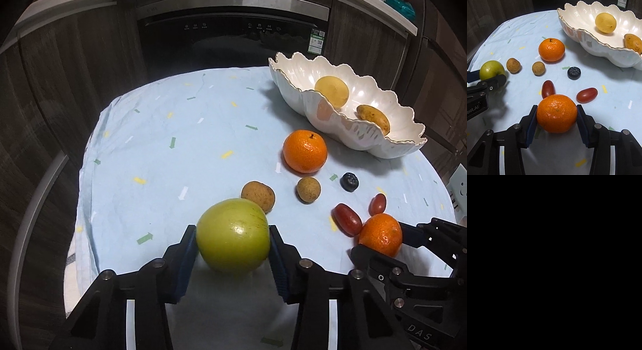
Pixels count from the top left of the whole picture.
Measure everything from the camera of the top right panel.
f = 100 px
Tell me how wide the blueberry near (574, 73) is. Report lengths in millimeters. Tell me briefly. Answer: Probably around 21 mm.
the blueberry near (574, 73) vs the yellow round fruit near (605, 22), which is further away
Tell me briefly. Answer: I'd go with the yellow round fruit.
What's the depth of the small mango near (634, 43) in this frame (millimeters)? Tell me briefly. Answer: I'd say 143 mm.
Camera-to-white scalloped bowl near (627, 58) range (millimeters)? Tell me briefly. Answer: I'd say 98 mm.
